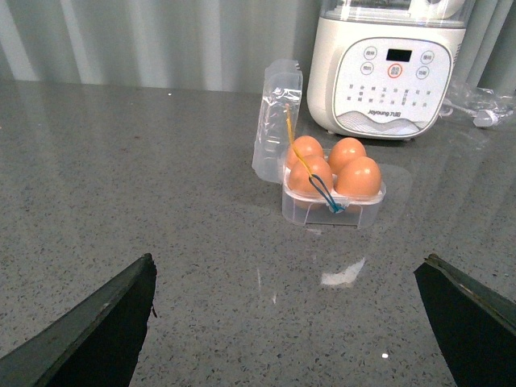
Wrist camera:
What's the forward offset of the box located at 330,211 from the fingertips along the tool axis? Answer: ~18.0 cm.
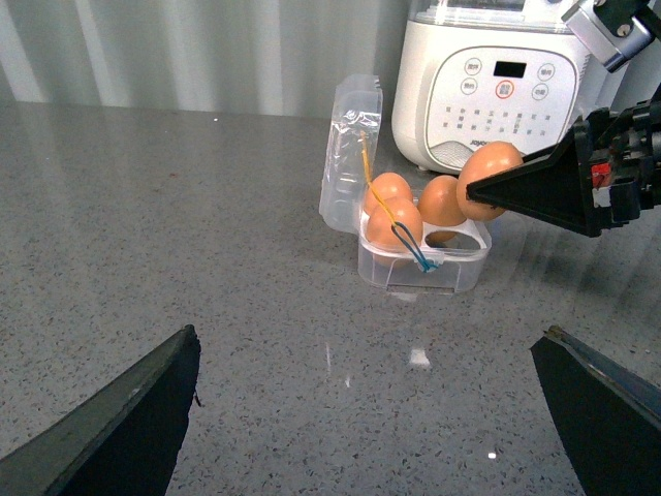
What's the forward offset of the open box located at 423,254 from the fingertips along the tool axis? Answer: ~17.9 cm.
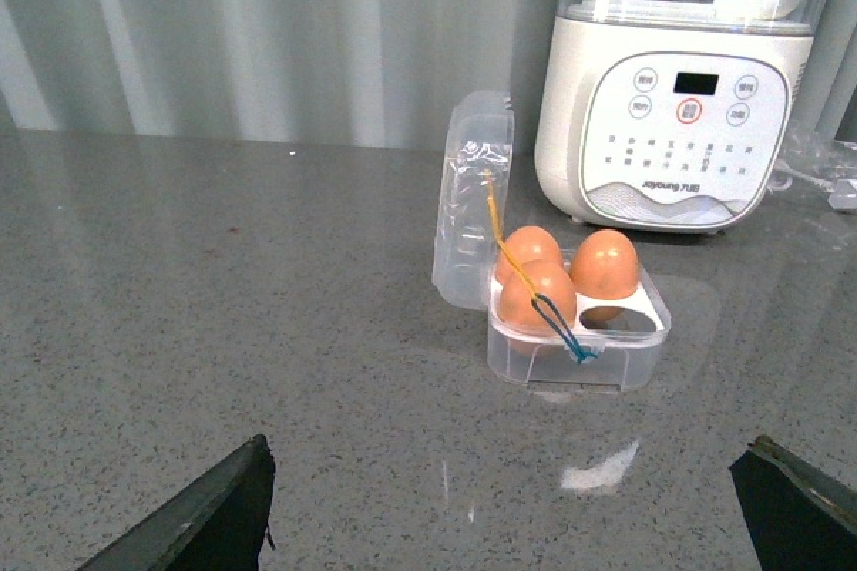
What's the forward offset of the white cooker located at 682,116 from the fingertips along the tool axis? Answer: ~37.9 cm.
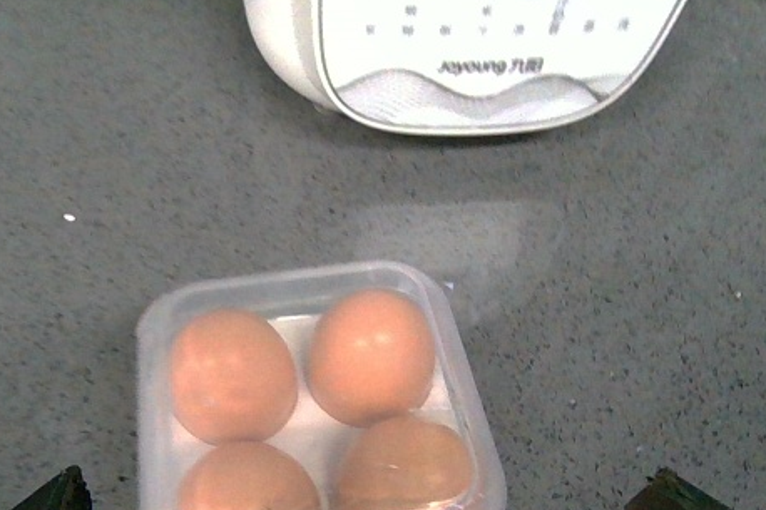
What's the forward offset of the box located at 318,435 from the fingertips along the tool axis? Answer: ~7.9 cm.
